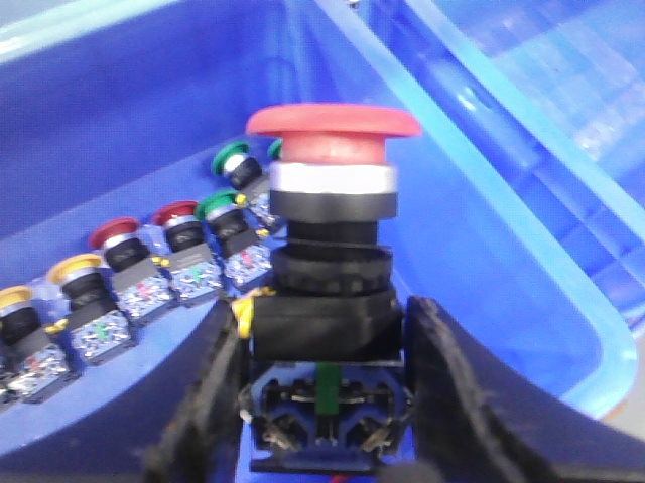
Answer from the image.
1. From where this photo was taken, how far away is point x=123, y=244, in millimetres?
368 millimetres
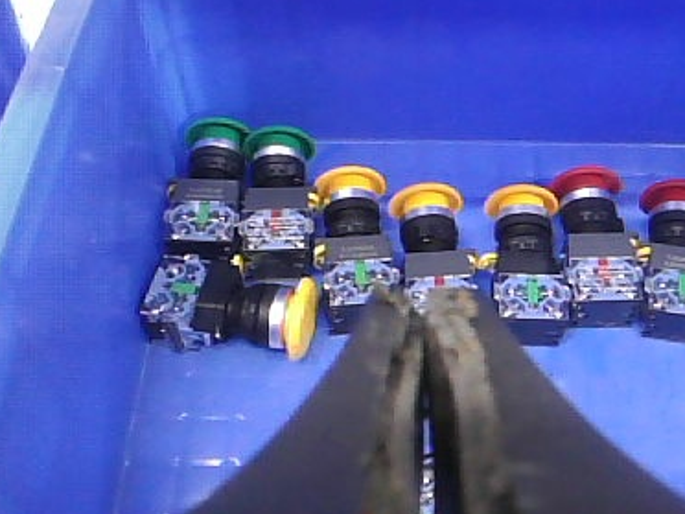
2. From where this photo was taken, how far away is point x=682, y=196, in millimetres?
452 millimetres
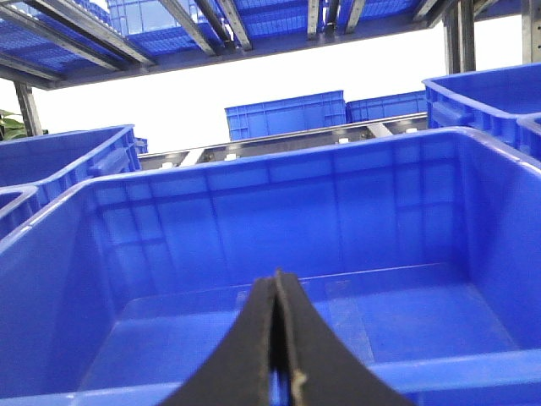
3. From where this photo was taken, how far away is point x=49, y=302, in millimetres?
369 millimetres
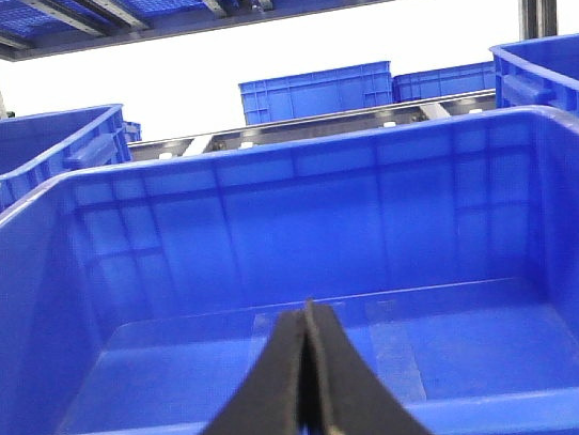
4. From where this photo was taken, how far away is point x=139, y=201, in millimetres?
466 millimetres
